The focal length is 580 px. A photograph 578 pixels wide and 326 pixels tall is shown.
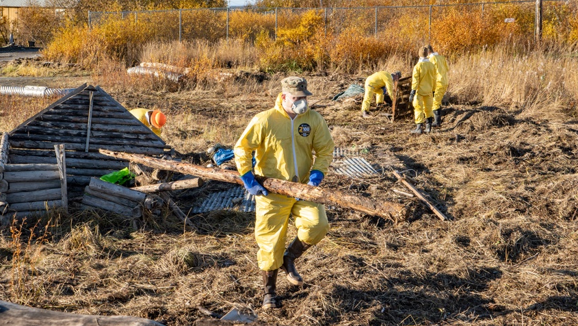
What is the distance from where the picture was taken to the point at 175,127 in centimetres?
1105

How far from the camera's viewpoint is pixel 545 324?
166 inches

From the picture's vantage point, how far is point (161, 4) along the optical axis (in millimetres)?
30313

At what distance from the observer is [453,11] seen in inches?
767

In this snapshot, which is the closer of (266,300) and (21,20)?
(266,300)

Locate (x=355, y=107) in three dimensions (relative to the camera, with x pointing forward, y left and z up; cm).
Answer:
(1381, -156, 130)

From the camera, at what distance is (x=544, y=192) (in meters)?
7.22

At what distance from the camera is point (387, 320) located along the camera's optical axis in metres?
4.33

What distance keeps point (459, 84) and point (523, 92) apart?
1.54 meters

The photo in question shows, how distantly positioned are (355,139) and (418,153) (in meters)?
1.43

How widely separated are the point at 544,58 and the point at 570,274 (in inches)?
455

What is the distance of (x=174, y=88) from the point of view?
56.7 ft

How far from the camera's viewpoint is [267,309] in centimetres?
447

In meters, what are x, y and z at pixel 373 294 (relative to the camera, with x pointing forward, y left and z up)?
(4.72, -0.68, -1.05)

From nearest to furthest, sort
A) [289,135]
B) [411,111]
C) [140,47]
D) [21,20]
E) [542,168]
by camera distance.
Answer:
[289,135] < [542,168] < [411,111] < [140,47] < [21,20]

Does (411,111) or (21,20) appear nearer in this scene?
(411,111)

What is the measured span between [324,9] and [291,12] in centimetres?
203

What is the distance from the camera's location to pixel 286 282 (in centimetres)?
495

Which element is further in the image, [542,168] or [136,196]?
[542,168]

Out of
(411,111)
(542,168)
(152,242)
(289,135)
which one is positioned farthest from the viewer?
(411,111)

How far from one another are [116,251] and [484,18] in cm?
1602

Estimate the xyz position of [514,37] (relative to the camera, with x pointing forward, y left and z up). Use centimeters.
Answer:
(1870, -713, 398)

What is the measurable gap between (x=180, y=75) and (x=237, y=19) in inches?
366
